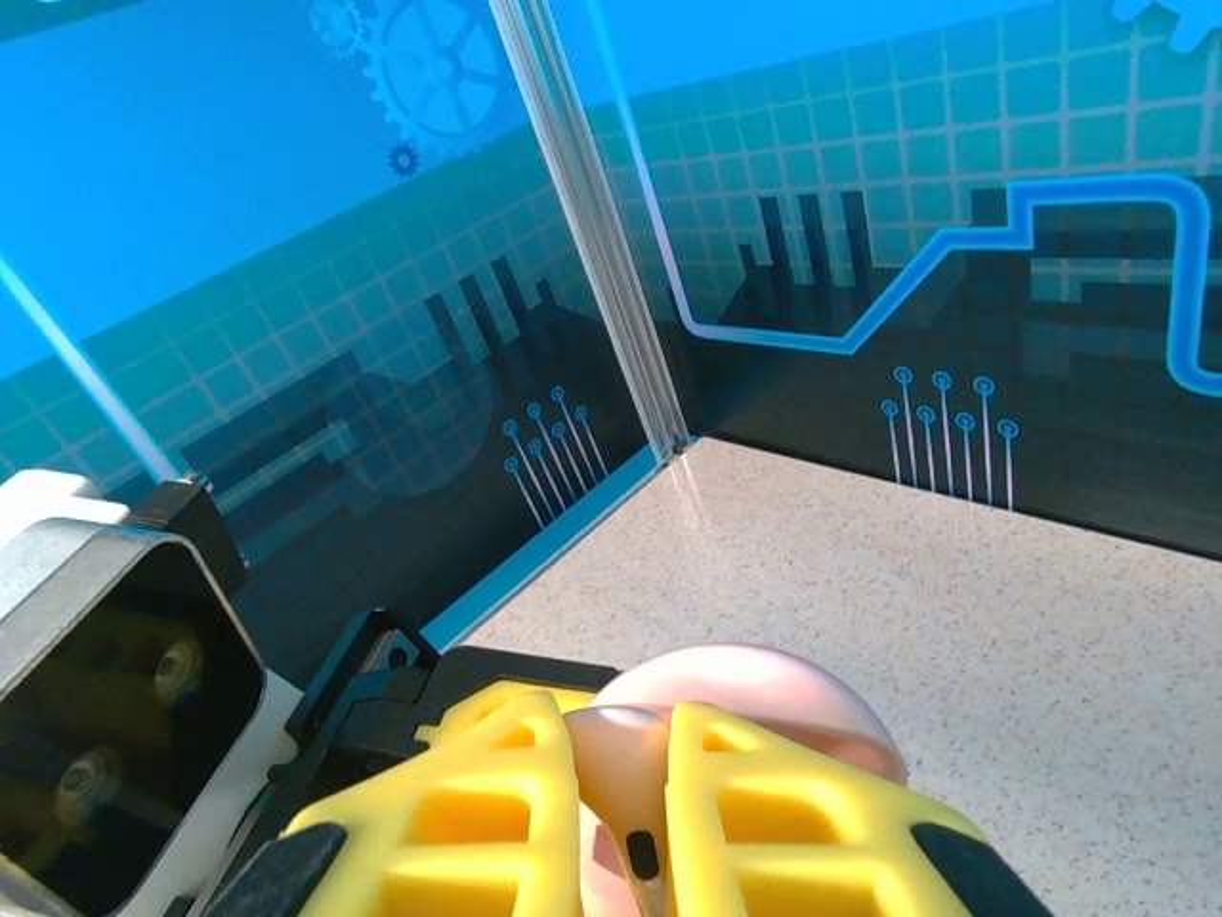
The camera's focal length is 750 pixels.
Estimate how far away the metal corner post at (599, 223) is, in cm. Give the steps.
Physical span ≈ 5.6 cm
Edge pixels: (572, 233), (619, 217)
Apparent span = √((619 − 572)² + (233 − 217)²) = 50 px
Distance from the camera = focal length × physical span ÷ apparent span = 750 × 5.6 ÷ 50 = 84.0 cm
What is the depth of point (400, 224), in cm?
71.7
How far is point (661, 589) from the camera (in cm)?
73.7
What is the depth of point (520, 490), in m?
0.87
